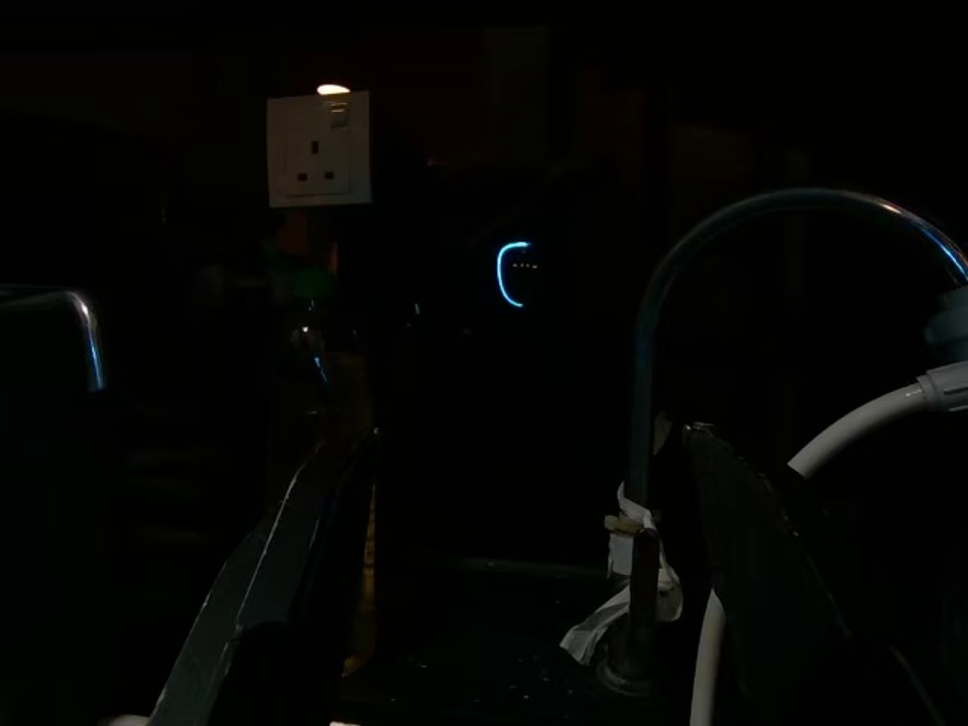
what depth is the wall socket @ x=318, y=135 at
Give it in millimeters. 451 millimeters.
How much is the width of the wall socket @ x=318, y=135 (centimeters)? 7.8 centimeters.
